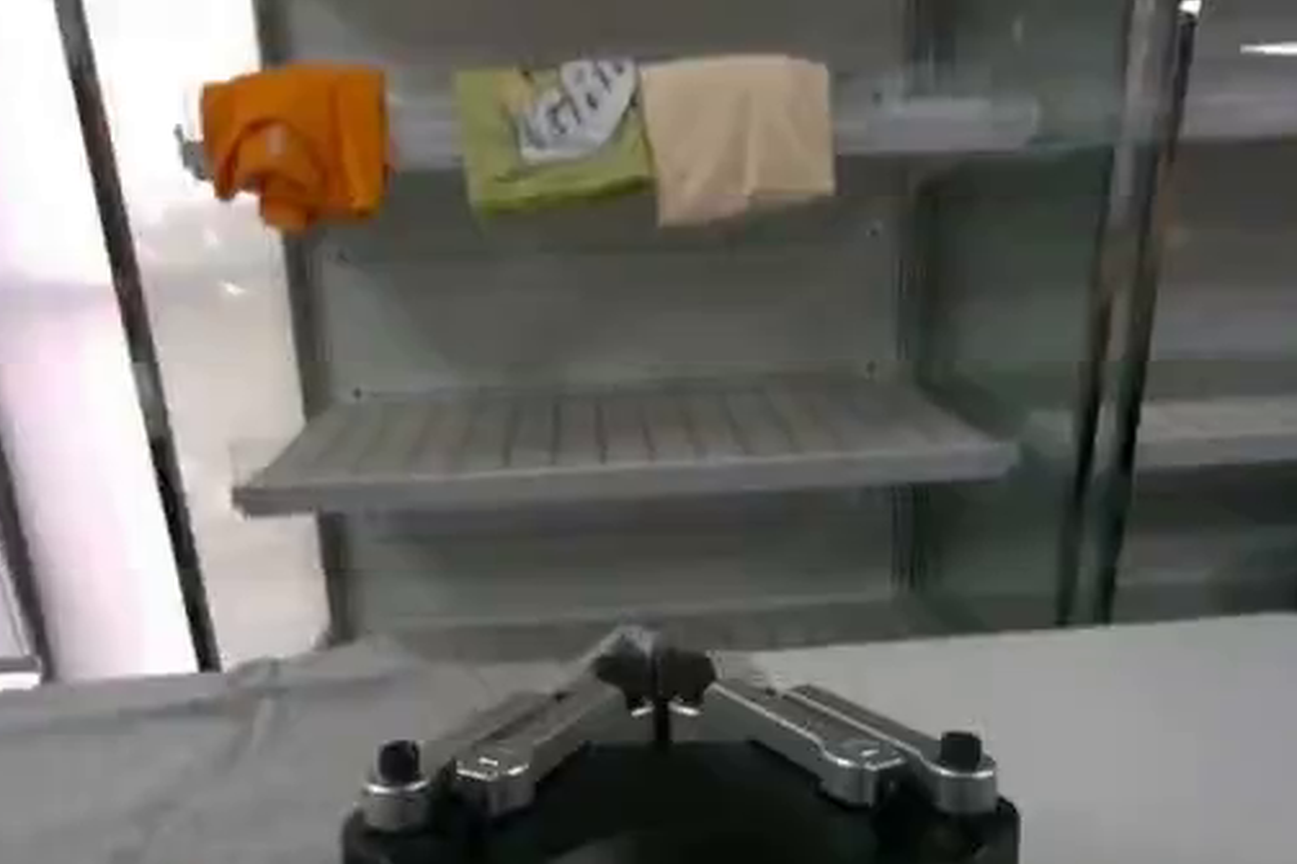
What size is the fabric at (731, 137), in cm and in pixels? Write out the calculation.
Actual span: about 18.8 cm
Edge pixels: (651, 145), (831, 129)
Span in the image = sqrt((831 - 651)^2 + (145 - 129)^2) = 181 px
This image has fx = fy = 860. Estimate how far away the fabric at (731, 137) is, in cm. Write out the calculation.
Distance from the camera = focal length * actual span / span in the image = 860 * 18.8 / 181 = 89.3 cm
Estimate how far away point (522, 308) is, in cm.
129.3
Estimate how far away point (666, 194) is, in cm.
87.7
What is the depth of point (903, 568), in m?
1.392
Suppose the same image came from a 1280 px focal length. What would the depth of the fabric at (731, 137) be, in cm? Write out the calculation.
Distance from the camera = focal length * actual span / span in the image = 1280 * 18.8 / 181 = 133.0 cm
